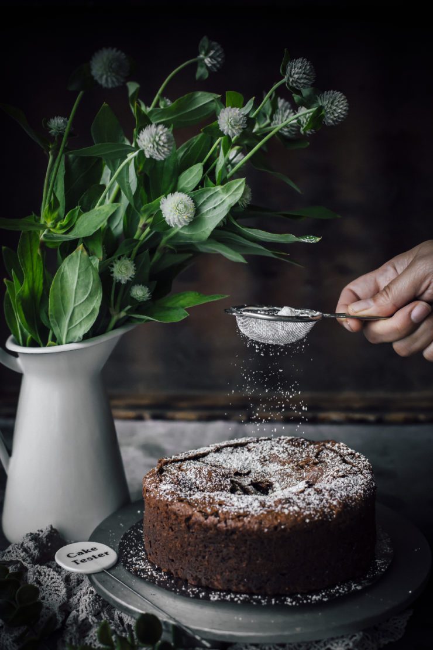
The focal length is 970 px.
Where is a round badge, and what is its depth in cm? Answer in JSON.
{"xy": [86, 557], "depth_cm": 75.2}
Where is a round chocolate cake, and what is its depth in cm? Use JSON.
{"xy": [261, 515], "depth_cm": 72.3}
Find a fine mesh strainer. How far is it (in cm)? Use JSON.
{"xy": [282, 322], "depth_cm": 83.5}
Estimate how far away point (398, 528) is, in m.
0.809
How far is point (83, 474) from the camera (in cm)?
81.1
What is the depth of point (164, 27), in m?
1.124
